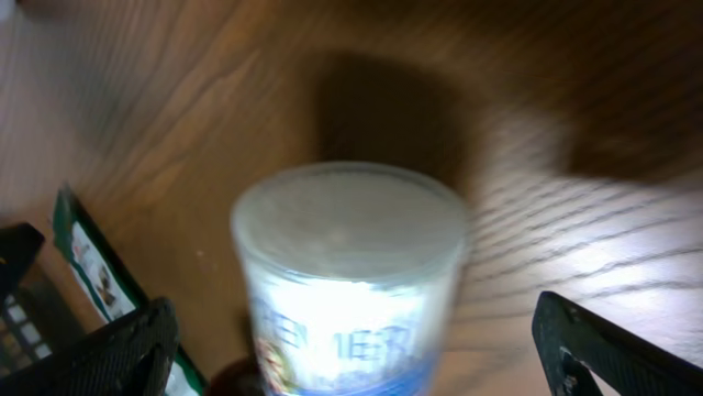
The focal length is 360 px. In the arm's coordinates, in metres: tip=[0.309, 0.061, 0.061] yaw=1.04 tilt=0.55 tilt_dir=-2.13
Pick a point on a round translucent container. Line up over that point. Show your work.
Round translucent container: at (387, 262)
Spot straight below the gripper: (355, 318)
Error right in the picture: about 0.004 m
Error up in the picture: about 0.014 m
Picture right, in the arm's axes = (cos(yaw), sin(yaw)) = (cos(1.04), sin(1.04)) = (0.506, 0.862)
Picture up, in the arm's axes = (-sin(yaw), cos(yaw)) = (-0.862, 0.506)
Move = error right * picture right + error up * picture up = 0.004 * (0.506, 0.862) + 0.014 * (-0.862, 0.506) = (-0.010, 0.011) m
Goal = tip + move = (0.309, 0.061) + (-0.010, 0.011) = (0.299, 0.072) m
Length of the move = sqrt((-0.010)^2 + 0.011^2) = 0.015 m
Already lined up (within 0.02 m)? 0.015 < 0.02, so yes
